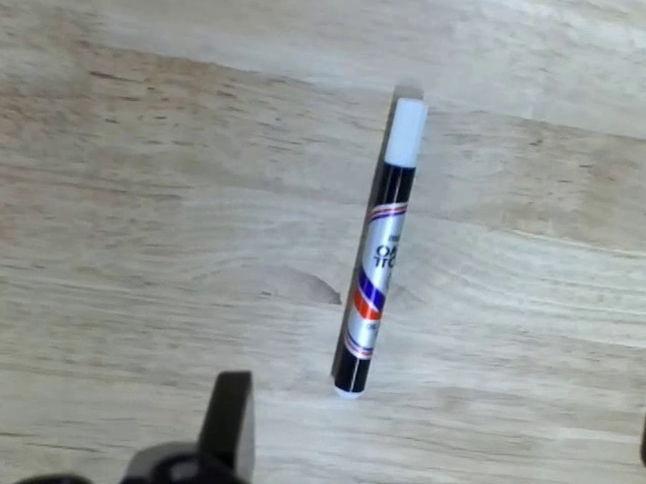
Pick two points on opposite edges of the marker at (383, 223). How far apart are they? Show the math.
Physical span ≈ 14.6 cm
Edge pixels: (345, 396), (411, 99)
Span in the image = √((411 - 345)² + (396 - 99)²) = 304 px
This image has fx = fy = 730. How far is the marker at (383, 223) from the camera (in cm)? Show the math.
Depth = focal length × physical span / span in the image = 730 × 14.6 / 304 = 35.1 cm
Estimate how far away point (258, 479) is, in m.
0.400
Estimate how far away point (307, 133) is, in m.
0.331
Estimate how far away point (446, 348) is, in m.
0.375
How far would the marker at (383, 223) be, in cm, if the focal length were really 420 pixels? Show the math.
Depth = focal length × physical span / span in the image = 420 × 14.6 / 304 = 20.2 cm
